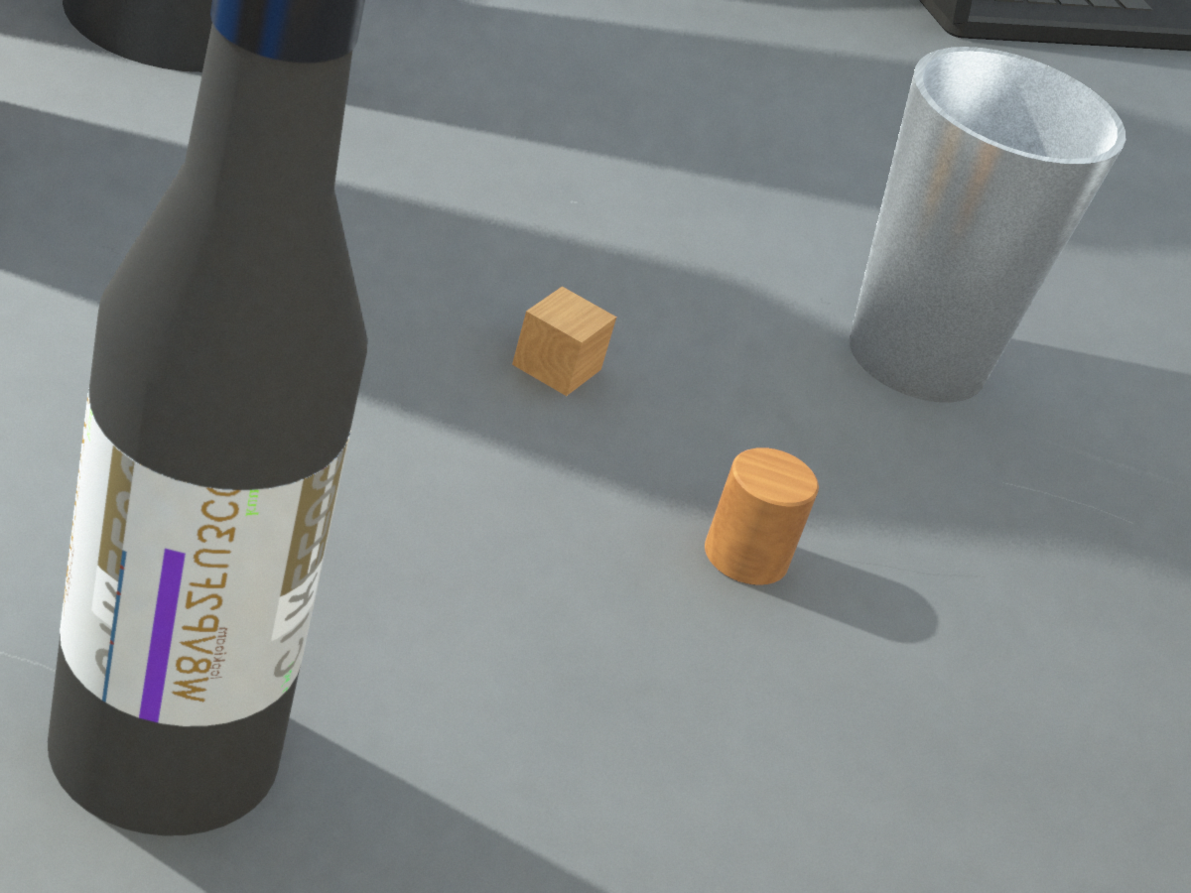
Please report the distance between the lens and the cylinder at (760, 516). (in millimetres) Depth: 660 millimetres.
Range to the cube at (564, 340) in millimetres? 722 millimetres or so.
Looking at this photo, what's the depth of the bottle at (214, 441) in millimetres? I'd estimate 469 millimetres.
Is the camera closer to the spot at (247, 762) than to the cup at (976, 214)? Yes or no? Yes
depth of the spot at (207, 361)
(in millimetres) Roughly 460 millimetres.
